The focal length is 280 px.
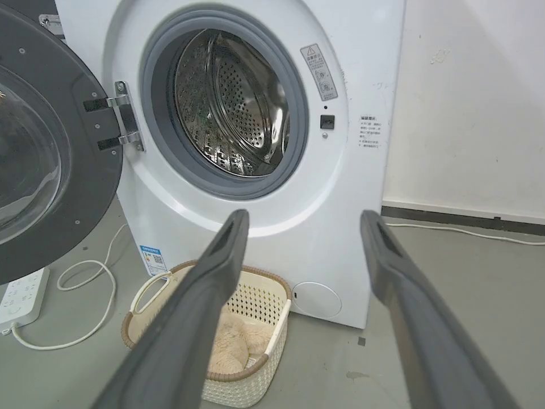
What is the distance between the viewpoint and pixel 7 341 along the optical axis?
28.09 inches

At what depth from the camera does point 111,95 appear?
0.57 metres

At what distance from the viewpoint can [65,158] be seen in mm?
516

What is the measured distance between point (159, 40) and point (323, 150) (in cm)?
33.7

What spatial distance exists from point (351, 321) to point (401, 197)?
54.4cm

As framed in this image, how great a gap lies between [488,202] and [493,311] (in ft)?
1.29

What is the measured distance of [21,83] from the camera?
444 mm

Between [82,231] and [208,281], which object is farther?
[82,231]

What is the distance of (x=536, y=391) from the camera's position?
472mm

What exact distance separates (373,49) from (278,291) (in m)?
0.48

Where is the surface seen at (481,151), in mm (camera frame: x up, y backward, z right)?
(165, -799, 648)

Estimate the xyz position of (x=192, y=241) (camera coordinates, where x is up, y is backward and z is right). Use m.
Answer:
(-0.086, -0.674, -0.187)

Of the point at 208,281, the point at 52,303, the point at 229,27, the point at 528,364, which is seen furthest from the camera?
the point at 52,303

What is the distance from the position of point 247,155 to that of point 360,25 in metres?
0.61

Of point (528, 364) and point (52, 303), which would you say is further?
point (52, 303)

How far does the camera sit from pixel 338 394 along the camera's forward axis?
0.53m

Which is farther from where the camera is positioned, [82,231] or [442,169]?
[442,169]

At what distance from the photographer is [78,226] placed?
1.873 feet

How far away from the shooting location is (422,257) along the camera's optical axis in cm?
83.1

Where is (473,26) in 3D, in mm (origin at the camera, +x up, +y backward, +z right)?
(471, -668, 528)

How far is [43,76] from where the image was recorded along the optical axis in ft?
1.52

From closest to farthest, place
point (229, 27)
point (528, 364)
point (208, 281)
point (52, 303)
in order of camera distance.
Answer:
point (208, 281), point (229, 27), point (528, 364), point (52, 303)

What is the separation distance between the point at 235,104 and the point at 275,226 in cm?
41.9
